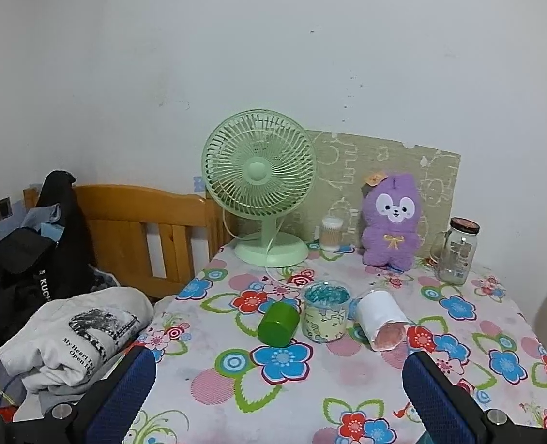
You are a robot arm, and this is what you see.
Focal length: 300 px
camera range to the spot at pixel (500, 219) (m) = 0.64
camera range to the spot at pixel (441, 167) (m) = 0.66
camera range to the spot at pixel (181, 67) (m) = 0.72
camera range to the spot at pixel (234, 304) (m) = 0.51
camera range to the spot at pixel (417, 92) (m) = 0.62
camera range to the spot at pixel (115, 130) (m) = 0.82
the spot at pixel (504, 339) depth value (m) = 0.39
